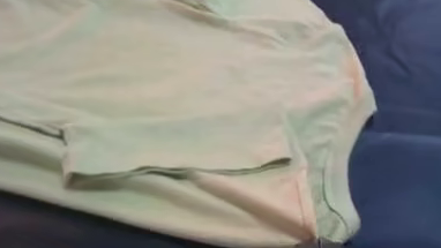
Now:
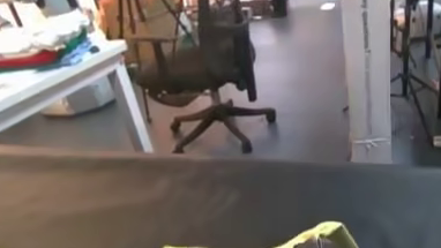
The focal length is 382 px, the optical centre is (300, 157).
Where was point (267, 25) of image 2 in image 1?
out of view
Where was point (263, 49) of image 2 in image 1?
out of view
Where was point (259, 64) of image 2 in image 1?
out of view
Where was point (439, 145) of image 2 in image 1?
hidden
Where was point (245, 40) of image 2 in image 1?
out of view
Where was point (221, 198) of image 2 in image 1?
out of view
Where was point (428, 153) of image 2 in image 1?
hidden
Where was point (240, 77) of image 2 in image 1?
out of view
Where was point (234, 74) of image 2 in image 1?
out of view
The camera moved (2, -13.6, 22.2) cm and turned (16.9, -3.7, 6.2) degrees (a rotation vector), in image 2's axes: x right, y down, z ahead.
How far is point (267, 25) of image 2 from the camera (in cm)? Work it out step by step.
Match in image 1: out of view, so can't triangulate
Depth by eye ≈ 440.6 cm
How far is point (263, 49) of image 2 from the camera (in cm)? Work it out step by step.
Match in image 1: out of view, so can't triangulate
Depth by eye ≈ 366.5 cm
